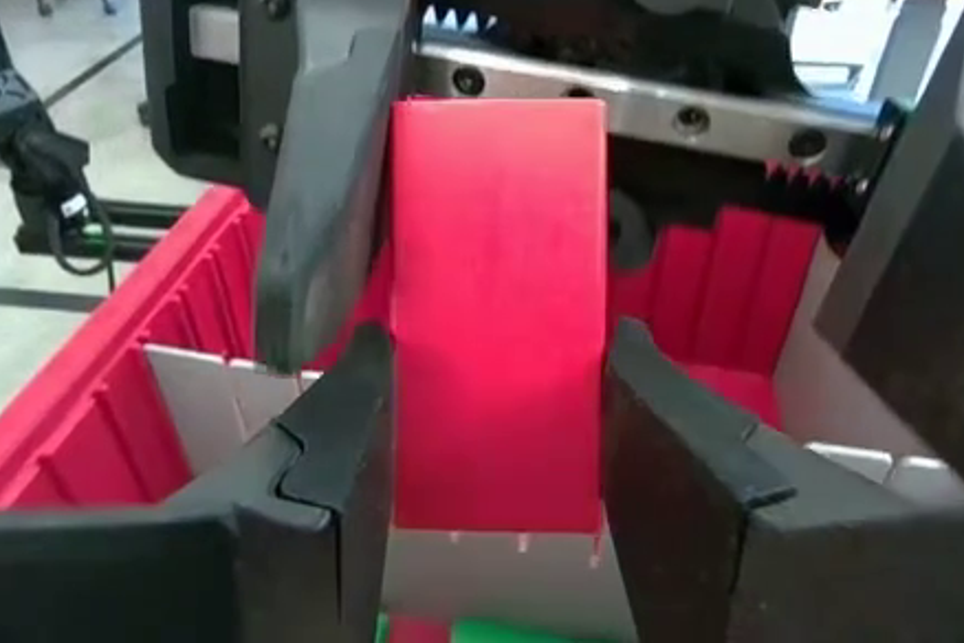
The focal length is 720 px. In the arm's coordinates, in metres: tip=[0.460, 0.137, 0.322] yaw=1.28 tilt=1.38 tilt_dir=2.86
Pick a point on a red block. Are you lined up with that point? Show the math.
Red block: at (498, 335)
Spot straight below the gripper: (507, 368)
Offset right in the image: about -0.002 m
Offset up in the image: about -0.001 m
Image right, in the arm's axes = (cos(yaw), sin(yaw)) = (cos(1.28), sin(1.28)) = (0.287, 0.958)
Image up, in the arm's axes = (-sin(yaw), cos(yaw)) = (-0.958, 0.287)
Move = offset right * image right + offset up * image up = -0.002 * (0.287, 0.958) + (-0.001) * (-0.958, 0.287) = (0.000, -0.002) m
Goal = tip + move = (0.460, 0.137) + (0.000, -0.002) = (0.460, 0.135) m
Distance to move = sqrt(0.000^2 + (-0.002)^2) = 0.002 m
Lined up (within 0.02 m)? 0.002 < 0.02, so yes
